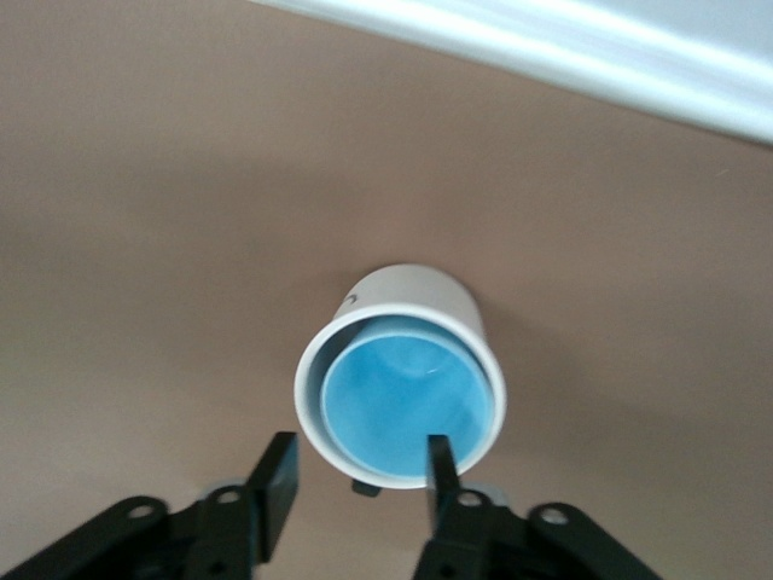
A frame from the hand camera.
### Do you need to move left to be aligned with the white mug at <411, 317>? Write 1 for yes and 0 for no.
0

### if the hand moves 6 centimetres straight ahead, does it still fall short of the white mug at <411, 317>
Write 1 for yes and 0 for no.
0

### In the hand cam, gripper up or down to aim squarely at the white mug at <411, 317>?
Up

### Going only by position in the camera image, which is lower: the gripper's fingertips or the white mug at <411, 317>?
The gripper's fingertips

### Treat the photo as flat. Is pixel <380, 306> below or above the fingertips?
Above

